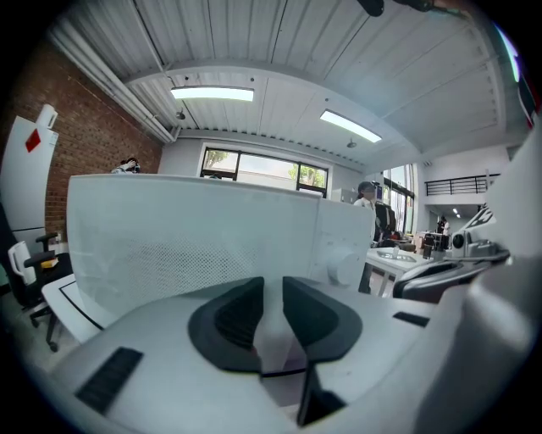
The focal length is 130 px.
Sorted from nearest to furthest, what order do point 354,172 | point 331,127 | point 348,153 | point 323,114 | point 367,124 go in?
point 323,114 < point 367,124 < point 331,127 < point 348,153 < point 354,172

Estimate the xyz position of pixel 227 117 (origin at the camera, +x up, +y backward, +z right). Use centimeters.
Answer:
(202.6, -214.4, -90.3)

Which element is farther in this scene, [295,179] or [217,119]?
[295,179]

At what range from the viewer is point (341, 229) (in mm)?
133

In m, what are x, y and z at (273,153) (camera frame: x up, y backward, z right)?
(1.625, -3.102, 0.056)

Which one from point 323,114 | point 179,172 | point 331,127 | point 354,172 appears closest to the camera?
point 323,114

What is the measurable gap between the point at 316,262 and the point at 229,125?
10.718 ft

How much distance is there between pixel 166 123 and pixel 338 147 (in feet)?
13.930

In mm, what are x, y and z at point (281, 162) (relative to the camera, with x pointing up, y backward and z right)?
(1474, -3296, 264)

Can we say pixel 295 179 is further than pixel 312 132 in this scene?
Yes

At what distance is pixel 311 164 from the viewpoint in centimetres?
341.5

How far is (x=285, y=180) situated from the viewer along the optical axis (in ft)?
10.983

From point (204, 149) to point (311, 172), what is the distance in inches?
115.26

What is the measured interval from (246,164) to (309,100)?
6.754ft

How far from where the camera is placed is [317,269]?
0.424ft

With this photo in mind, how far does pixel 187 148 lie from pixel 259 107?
199.0 centimetres

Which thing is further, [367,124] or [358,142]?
[358,142]

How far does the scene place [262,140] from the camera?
2812 mm

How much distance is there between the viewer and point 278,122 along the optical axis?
88.93 inches

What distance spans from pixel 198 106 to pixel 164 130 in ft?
2.997

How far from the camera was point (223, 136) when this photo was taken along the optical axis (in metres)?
2.641

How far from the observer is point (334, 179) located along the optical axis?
3.408 metres

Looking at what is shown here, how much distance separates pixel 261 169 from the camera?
3205 millimetres
